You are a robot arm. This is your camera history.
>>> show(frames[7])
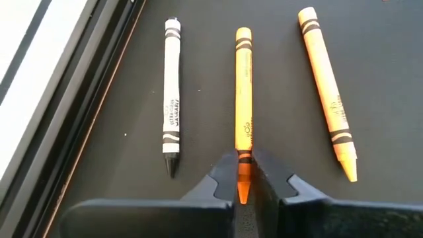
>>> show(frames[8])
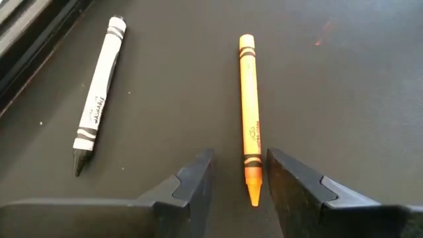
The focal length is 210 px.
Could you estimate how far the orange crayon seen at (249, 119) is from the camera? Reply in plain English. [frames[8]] Depth: 11 centimetres.
